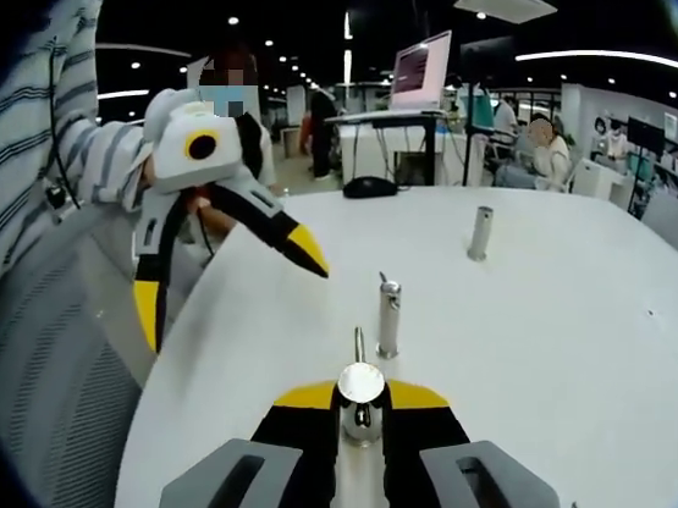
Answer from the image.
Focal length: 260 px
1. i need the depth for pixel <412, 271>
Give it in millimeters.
277 millimeters
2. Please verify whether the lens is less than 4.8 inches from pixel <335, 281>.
nope
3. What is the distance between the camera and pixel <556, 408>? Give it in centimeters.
11 centimeters
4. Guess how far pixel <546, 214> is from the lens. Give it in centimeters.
41 centimeters
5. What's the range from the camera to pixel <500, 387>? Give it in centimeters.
14 centimeters
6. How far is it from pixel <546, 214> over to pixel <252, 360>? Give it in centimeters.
58 centimeters
